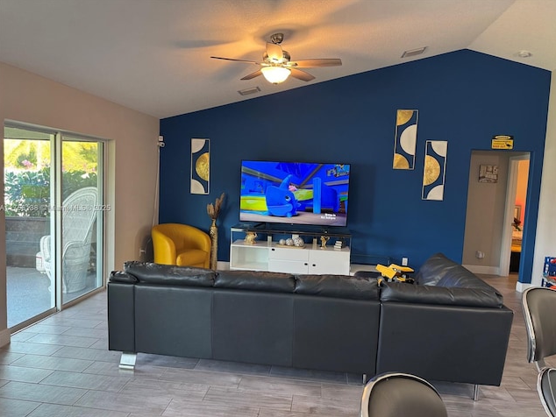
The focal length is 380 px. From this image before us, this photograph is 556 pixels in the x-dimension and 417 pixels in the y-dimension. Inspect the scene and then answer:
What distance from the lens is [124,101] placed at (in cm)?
483

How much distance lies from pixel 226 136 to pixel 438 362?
4.59 m

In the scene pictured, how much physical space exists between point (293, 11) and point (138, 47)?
1.43 metres

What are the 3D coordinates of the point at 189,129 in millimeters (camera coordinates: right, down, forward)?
(-1446, -1303, 6160)

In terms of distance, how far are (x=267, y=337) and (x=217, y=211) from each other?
3.55 meters

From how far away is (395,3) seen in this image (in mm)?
3427

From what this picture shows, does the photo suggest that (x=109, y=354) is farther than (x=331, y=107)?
No

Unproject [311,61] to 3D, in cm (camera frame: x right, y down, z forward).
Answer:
(31, -133, 339)

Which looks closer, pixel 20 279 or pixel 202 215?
pixel 20 279

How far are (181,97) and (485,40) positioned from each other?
4183 millimetres

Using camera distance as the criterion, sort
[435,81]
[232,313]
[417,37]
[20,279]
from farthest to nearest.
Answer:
[435,81] → [417,37] → [20,279] → [232,313]

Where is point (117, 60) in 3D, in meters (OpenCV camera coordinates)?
(-1.53, -1.41, 3.59)

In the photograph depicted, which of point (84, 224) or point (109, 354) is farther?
point (84, 224)

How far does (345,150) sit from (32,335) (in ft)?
15.1

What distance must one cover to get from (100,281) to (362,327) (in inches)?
147

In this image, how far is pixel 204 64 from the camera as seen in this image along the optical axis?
4127 mm

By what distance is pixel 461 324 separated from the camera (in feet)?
8.28

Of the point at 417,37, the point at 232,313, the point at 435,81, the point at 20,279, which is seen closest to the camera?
the point at 232,313

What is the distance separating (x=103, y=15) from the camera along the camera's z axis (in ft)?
8.97

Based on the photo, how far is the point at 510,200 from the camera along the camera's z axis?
637cm

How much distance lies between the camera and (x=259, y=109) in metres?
5.98

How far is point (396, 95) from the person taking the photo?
572 cm

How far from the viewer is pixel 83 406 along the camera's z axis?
243cm
